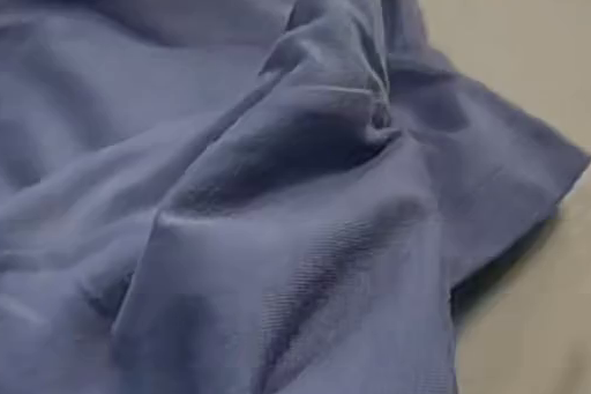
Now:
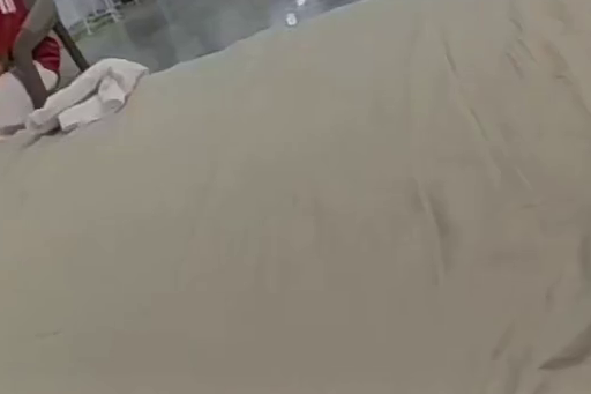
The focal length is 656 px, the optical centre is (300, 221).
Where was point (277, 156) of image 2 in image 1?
out of view
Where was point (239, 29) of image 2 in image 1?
out of view
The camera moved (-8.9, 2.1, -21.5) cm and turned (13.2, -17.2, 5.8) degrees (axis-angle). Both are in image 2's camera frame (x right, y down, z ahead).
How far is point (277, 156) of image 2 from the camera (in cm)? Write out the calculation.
In image 1: out of view, so can't triangulate
Depth by eye ≈ 66.1 cm
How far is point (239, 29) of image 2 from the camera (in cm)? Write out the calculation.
In image 1: out of view, so can't triangulate
Depth by eye ≈ 381.0 cm
